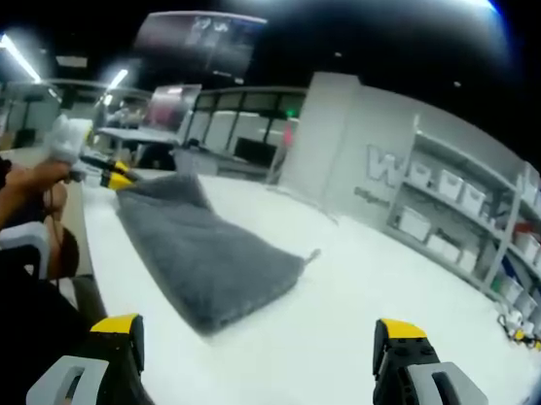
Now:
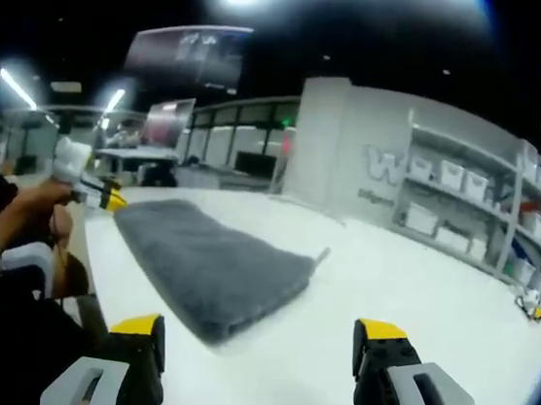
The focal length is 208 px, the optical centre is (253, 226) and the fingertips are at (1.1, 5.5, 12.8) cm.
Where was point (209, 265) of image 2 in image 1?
[205, 258]
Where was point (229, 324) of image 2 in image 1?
[220, 319]
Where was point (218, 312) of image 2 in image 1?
[210, 306]
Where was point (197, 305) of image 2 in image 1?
[193, 299]
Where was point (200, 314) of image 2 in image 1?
[196, 306]
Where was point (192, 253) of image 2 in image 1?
[189, 245]
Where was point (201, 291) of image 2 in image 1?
[197, 284]
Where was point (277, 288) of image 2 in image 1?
[268, 285]
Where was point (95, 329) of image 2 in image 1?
[90, 314]
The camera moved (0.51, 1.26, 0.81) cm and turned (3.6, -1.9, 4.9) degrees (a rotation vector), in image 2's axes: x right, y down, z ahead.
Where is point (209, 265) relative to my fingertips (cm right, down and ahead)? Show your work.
Same point in image 1: (205, 258)
Lens distortion: small
Corrected for the turn = (205, 258) rotated by (-3.6, 1.9, -4.9) degrees = (215, 275)
Disparity in y = 275 - 265 = 10 px
Pixels from centre = 275 - 226 = 49 px
Depth = (focal length * move down - pixels from centre * move ahead) / disparity = (208 * 1.26 - 49 * 0.81) / 10 = (262.08 - 39.69) / 10 = 222.39 / 10 = 22.2 cm
Right of the camera ~ -4.8 cm
Down from the camera ~ 4.3 cm
From the fingertips = (right, down, depth) - fingertips = (-4.8, 4.3, 22.2) - (1.1, 5.5, 12.8) = (-5.9, -1.2, 9.4) cm
Between the fingers? no
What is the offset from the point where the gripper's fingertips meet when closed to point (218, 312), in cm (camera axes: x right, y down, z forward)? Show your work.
Same point in image 1: (210, 306)
Lens distortion: small
Corrected for the turn = (210, 306) rotated by (-3.6, 1.9, -4.9) degrees = (224, 324)
Disparity in y = 324 - 312 = 12 px
Pixels from centre = 324 - 226 = 98 px
Depth = (focal length * move down - pixels from centre * move ahead) / disparity = (208 * 1.26 - 98 * 0.81) / 12 = (262.08 - 79.38) / 12 = 182.7 / 12 = 15.2 cm
Right of the camera ~ -2.8 cm
Down from the camera ~ 6.8 cm
From the fingertips = (right, down, depth) - fingertips = (-2.8, 6.8, 15.2) - (1.1, 5.5, 12.8) = (-3.9, 1.3, 2.4) cm
Between the fingers? no
